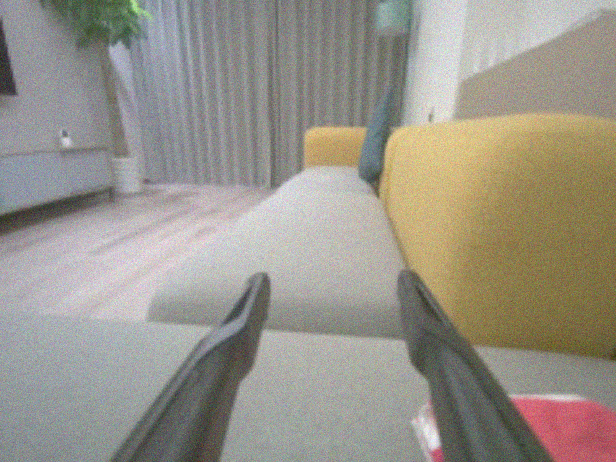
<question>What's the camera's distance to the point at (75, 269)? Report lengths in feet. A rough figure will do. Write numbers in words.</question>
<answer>five feet</answer>
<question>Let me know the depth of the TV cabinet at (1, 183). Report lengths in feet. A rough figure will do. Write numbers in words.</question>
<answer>seven feet</answer>
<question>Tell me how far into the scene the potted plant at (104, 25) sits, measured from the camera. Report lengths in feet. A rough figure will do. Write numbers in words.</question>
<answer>nine feet</answer>
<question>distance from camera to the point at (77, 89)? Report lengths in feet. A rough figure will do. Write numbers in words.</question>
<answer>ten feet</answer>
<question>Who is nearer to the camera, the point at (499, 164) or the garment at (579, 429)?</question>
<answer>the garment at (579, 429)</answer>
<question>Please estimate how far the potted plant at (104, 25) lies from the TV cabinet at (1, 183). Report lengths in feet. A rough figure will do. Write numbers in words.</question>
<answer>six feet</answer>
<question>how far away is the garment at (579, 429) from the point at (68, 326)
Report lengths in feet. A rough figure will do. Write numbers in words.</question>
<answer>two feet</answer>
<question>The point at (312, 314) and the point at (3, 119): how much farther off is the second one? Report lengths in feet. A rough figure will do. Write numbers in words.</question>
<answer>six feet</answer>
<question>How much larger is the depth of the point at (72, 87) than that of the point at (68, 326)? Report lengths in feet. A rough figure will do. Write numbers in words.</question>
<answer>eight feet</answer>
